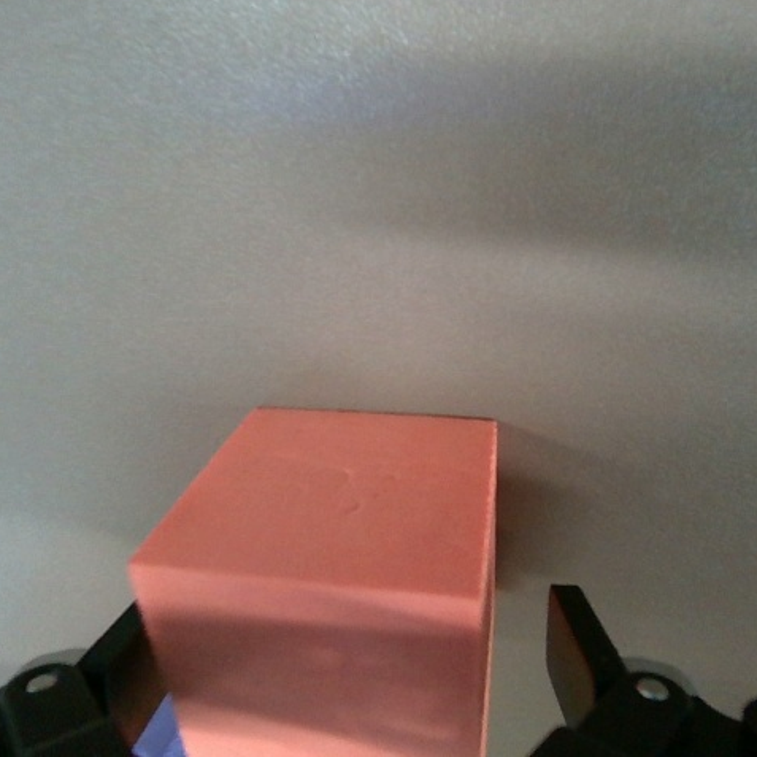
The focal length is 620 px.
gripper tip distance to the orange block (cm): 7.0
